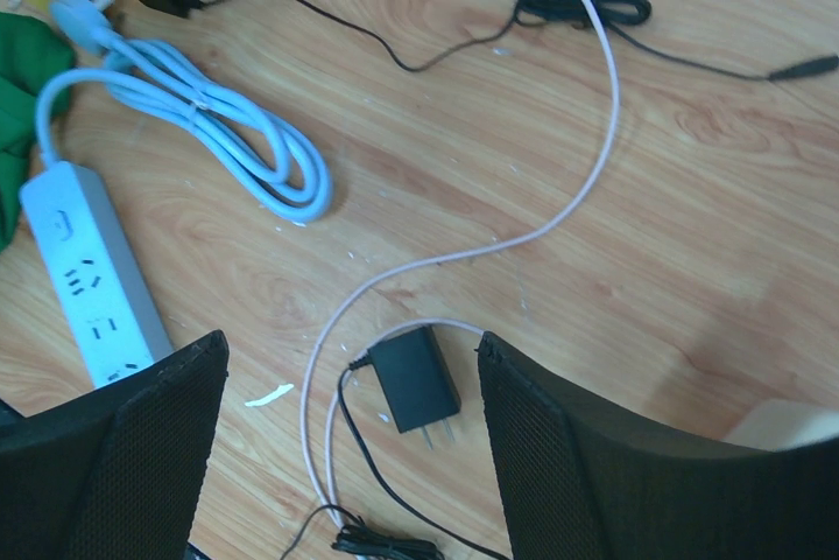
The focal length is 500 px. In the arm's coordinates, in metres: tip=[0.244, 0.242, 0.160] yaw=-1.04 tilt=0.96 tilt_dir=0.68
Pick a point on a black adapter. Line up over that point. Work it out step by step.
Black adapter: pixel (406, 356)
Spot straight below the gripper: (409, 331)
Error right in the picture ≈ -0.002 m
Error up in the picture ≈ -0.013 m
Picture right, in the arm's axes = (cos(yaw), sin(yaw)) = (cos(-1.04), sin(-1.04)) = (0.506, -0.862)
Picture up, in the arm's axes = (-sin(yaw), cos(yaw)) = (0.862, 0.506)
Move = error right × picture right + error up × picture up = -0.002 × (0.506, -0.862) + (-0.013) × (0.862, 0.506) = (-0.012, -0.005) m
New position = tip + move = (0.244, 0.242) + (-0.012, -0.005) = (0.232, 0.237) m
Length of the move = √((-0.012)² + (-0.005)²) = 0.013 m
Lined up already (within 0.02 m)? 0.013 < 0.02, so yes
